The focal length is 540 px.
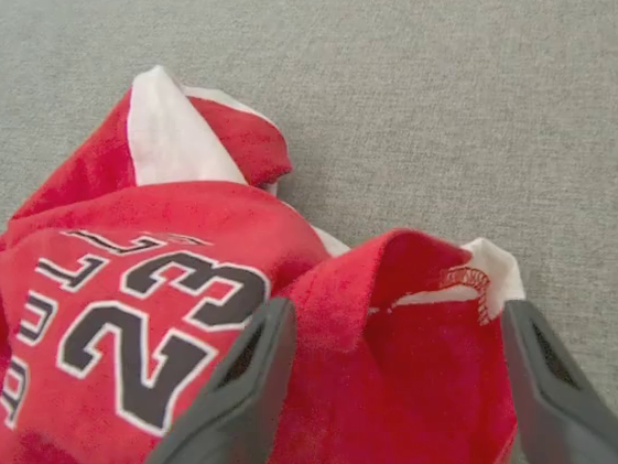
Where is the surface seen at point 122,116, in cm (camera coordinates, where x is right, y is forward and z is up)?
(-6.0, 19.1, 3.8)

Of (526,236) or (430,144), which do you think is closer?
(526,236)

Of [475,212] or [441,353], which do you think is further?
[475,212]

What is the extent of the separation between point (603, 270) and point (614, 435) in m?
0.103

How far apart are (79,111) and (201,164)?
140mm

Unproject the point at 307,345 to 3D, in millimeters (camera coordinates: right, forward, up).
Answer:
(0, 112, -23)

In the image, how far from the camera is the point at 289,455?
0.106 meters

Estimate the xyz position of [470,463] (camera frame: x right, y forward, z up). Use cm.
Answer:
(3.8, 12.4, -5.5)

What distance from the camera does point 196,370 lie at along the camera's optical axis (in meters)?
0.101

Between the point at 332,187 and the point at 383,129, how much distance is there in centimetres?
3.4

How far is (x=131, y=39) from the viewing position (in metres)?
0.318

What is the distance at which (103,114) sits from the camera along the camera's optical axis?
0.278m

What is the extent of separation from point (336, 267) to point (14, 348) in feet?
0.231

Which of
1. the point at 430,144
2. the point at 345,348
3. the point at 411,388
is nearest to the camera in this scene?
the point at 345,348

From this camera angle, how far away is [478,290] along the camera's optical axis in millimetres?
141

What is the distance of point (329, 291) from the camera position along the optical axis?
114 mm

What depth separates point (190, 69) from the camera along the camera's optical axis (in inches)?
11.06

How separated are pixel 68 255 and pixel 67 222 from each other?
0.097ft

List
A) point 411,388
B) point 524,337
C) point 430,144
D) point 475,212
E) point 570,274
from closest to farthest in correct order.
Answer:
1. point 524,337
2. point 411,388
3. point 570,274
4. point 475,212
5. point 430,144

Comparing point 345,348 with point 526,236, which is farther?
point 526,236

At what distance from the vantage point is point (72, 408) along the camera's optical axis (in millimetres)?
109

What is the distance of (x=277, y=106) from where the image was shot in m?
0.246
